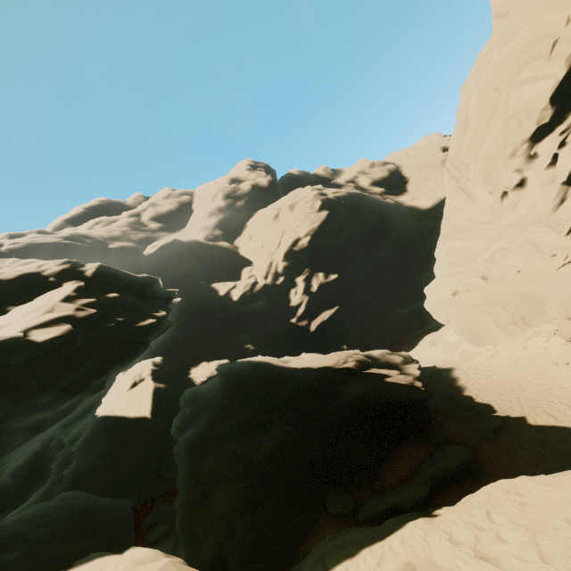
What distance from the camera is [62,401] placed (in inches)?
404

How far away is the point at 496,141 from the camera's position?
74.1ft

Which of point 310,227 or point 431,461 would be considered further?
point 310,227

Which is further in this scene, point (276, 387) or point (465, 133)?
point (465, 133)

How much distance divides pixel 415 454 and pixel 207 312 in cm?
4645

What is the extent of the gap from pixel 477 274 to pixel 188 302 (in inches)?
1948

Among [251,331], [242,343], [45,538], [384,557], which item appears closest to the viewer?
[384,557]

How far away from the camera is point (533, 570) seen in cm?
446

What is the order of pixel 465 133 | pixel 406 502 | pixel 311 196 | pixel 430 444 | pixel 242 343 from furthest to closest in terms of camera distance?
pixel 311 196 → pixel 242 343 → pixel 465 133 → pixel 430 444 → pixel 406 502

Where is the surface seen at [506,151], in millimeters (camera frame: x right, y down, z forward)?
(16822, -10229, 21750)

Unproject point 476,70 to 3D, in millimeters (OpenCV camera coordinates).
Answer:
(17229, -19318, 25703)

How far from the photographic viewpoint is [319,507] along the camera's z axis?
51.3 ft

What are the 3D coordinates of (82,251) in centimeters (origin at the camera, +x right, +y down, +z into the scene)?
(-4366, -739, 6141)

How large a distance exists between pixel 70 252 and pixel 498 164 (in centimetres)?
7218

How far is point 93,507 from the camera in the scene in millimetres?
23109

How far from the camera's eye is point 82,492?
24.8 metres

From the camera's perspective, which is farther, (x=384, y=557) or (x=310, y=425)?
(x=310, y=425)

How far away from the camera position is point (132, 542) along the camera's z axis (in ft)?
80.2

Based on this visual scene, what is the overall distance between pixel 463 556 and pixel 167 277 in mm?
66515

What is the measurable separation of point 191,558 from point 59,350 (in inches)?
508

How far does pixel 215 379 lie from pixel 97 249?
55.9 metres

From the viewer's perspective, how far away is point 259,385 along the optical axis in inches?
808

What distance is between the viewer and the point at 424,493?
13312 mm
